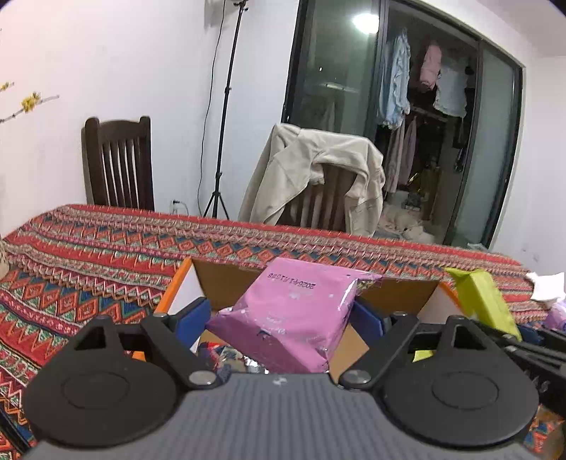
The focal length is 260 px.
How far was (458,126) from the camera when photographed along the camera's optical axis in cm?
271.8

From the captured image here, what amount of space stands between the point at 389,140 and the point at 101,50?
10.017 ft

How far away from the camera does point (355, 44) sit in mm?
1570

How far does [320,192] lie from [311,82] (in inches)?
43.50

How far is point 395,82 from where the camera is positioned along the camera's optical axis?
2026 mm

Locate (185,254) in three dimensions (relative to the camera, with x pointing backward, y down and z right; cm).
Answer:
(-41.9, 3.1, -15.8)

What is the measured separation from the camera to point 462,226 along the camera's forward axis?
2.163m

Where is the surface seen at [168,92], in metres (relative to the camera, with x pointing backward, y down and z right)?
(-1.047, -0.679, -0.534)

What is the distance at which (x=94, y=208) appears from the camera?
1.747ft

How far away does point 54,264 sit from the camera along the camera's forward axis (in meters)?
0.311

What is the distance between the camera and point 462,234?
2194 millimetres

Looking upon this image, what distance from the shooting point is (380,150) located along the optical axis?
9.667 ft

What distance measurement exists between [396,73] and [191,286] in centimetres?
262.1

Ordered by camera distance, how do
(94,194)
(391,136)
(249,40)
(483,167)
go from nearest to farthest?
(94,194)
(249,40)
(483,167)
(391,136)

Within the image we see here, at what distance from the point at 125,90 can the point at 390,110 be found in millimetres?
2225

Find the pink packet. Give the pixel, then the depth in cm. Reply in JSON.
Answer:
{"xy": [290, 319], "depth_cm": 12.0}

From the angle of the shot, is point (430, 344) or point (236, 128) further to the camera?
point (236, 128)

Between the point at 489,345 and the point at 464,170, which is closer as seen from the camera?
the point at 489,345
